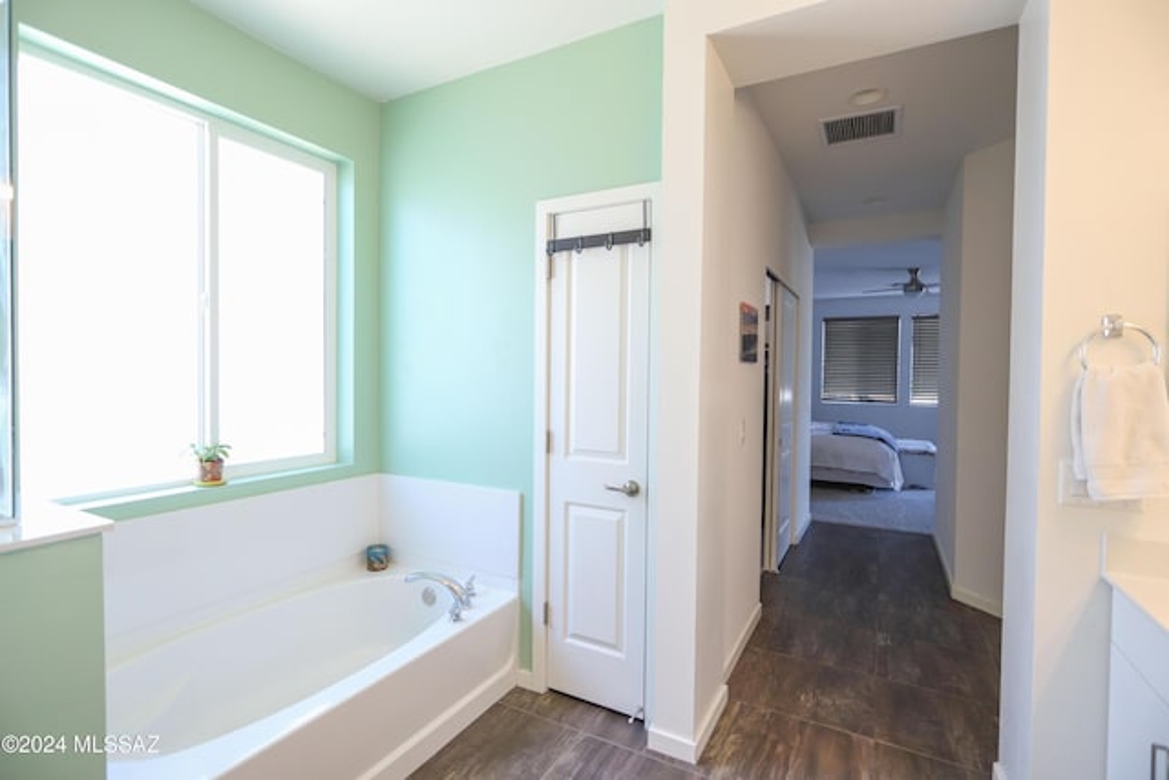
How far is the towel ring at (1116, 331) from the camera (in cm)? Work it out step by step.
Opposite edges: (1077, 350), (1160, 345)
Actual span ≈ 21.0 cm
Span in the image = sqrt((1160 - 1077)^2 + (350 - 345)^2) = 83 px
Focal length ≈ 530 px
Distance = focal length * actual span / span in the image = 530 * 21.0 / 83 = 134.1 cm
